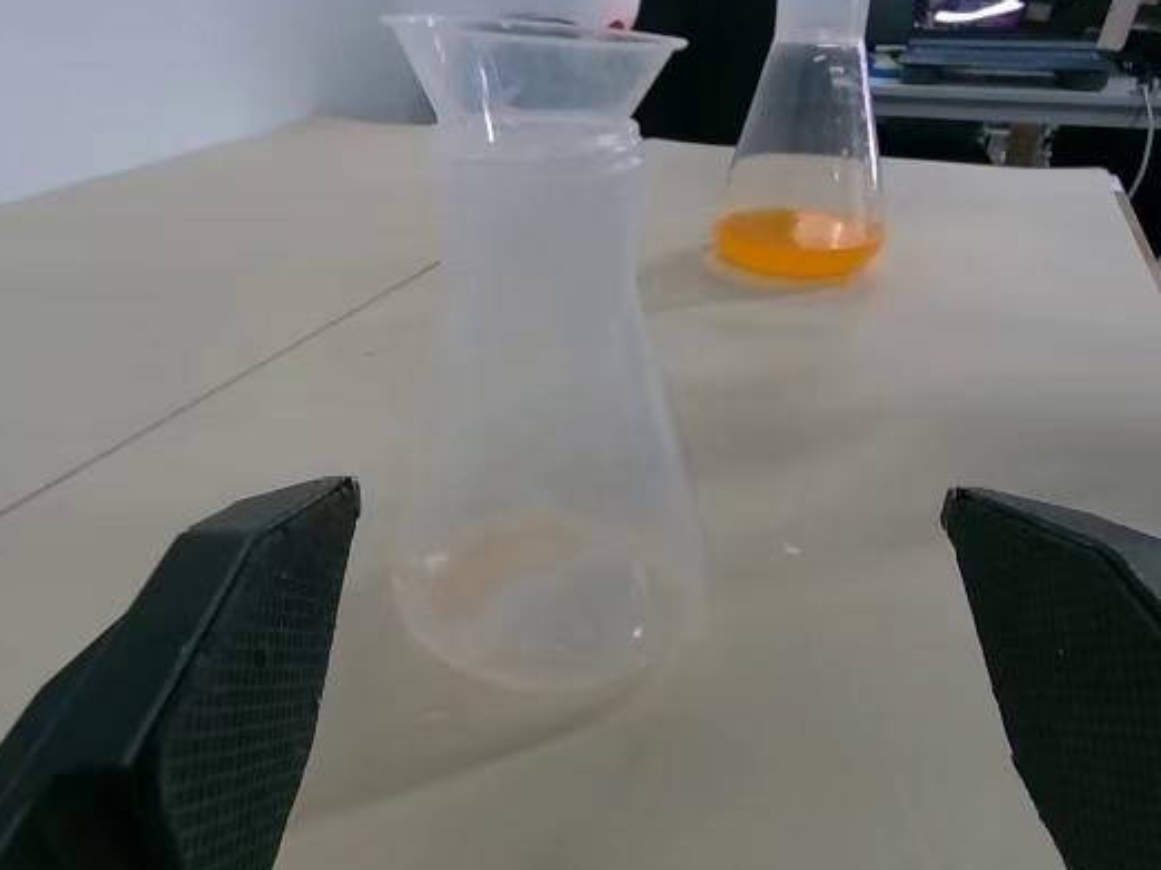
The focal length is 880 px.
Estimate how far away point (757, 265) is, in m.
0.48
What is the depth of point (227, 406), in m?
0.37
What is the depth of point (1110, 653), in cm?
7.1
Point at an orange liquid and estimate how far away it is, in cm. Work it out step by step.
Location: (792, 243)
Endpoints: (717, 245), (879, 245)
Span in pixels = 879 - 717 = 162 px
Actual span ≈ 8.8 cm
Distance = focal length · actual span / span in pixels = 880 · 8.8 / 162 = 47.8 cm
